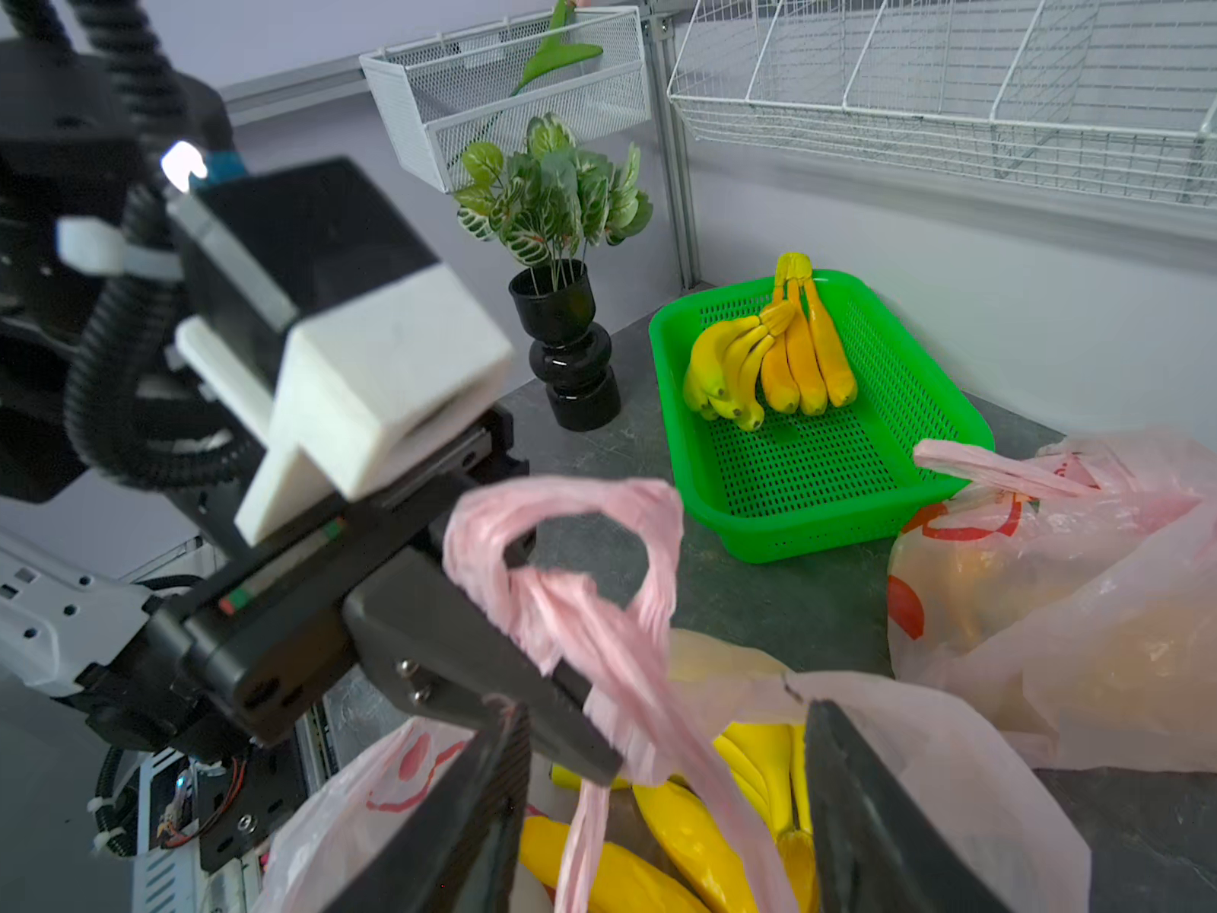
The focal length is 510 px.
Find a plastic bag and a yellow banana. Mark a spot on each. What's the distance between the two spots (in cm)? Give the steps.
Plastic bag: at (1116, 597), depth ≈ 26.5 cm
Yellow banana: at (837, 372), depth ≈ 57.4 cm
Offset in the image plane ≈ 15.4 cm
Depth offset = 57.4 − 26.5 = 30.9 cm
Straight-line distance = √(offset in the image plane² + depth offset²) = √(15.4² + 30.9²) = 34.5 cm
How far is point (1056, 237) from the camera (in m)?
0.478
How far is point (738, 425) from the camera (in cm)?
55.4
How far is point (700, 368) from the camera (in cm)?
54.7
